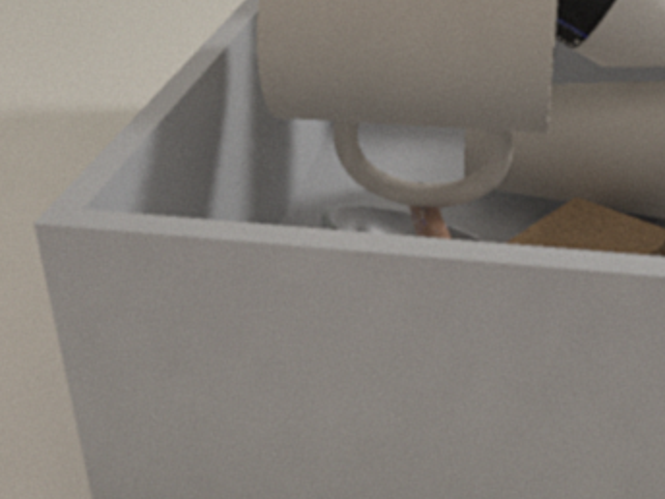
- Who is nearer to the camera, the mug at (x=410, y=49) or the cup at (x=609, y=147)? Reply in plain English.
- Between the mug at (x=410, y=49) and the cup at (x=609, y=147), the one that comes first in depth is the mug.
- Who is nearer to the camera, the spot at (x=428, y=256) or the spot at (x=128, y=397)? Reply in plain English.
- Between the spot at (x=428, y=256) and the spot at (x=128, y=397), the one that comes first in depth is the spot at (x=428, y=256).
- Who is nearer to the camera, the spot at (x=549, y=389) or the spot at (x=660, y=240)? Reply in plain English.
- Between the spot at (x=549, y=389) and the spot at (x=660, y=240), the one that comes first in depth is the spot at (x=549, y=389).
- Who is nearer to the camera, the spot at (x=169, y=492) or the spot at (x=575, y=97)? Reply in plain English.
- Between the spot at (x=169, y=492) and the spot at (x=575, y=97), the one that comes first in depth is the spot at (x=169, y=492).
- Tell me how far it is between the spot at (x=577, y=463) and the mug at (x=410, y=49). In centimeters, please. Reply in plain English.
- In the real scene, the spot at (x=577, y=463) and the mug at (x=410, y=49) are separated by 15.3 centimeters, point to point.
